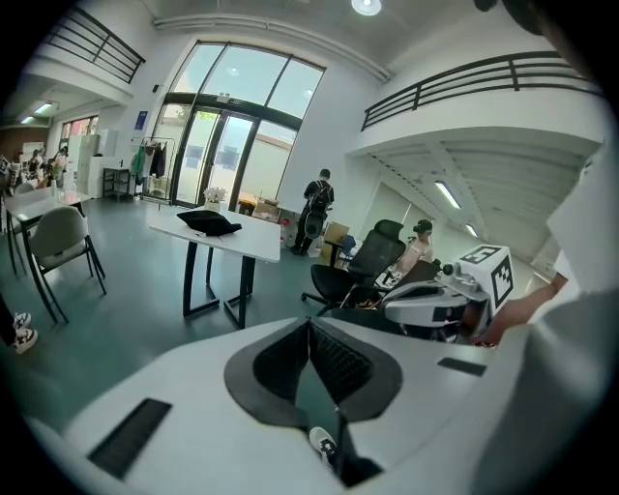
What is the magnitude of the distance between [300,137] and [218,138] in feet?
6.221

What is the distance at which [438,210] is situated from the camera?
14.362 ft

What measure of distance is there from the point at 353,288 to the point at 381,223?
2.598 feet

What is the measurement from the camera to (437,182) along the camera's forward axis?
6.743 ft

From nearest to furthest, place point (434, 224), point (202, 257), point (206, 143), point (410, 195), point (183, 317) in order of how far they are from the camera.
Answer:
point (183, 317)
point (202, 257)
point (206, 143)
point (410, 195)
point (434, 224)

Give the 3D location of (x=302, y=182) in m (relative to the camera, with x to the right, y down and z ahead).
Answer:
(-0.156, -1.486, 3.200)

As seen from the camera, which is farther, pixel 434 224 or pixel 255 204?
pixel 434 224

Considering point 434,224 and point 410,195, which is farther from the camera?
point 434,224

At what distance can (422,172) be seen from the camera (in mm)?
2636

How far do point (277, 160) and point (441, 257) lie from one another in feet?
21.736

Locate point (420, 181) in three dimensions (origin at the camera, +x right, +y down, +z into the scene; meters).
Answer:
(2.290, -1.352, 2.441)

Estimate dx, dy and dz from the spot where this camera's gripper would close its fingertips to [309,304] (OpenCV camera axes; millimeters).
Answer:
(-8, 613, 1518)

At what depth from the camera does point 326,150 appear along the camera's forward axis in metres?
3.019

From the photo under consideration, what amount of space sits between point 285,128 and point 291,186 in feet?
4.729

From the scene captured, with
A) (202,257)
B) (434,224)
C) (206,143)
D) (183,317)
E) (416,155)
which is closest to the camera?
(183,317)

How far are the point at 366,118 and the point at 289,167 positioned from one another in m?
2.311

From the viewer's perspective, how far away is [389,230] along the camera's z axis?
1289 mm

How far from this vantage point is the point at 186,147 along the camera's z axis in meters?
2.415

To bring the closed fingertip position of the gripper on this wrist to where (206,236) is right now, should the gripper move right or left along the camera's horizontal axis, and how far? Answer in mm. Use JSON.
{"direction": "left", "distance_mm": 518}

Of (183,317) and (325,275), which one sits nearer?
(183,317)

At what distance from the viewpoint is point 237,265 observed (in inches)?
70.28

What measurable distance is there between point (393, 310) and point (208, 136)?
424.0 centimetres

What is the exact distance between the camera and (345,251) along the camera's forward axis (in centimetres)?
395.9

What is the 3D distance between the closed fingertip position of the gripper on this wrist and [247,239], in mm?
771

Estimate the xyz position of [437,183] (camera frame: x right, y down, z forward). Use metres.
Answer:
(2.379, -1.178, 2.063)

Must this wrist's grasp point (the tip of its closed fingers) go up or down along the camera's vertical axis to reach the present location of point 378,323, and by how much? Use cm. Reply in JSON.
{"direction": "down", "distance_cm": 50.4}

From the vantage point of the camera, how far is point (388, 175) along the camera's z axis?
11.657ft
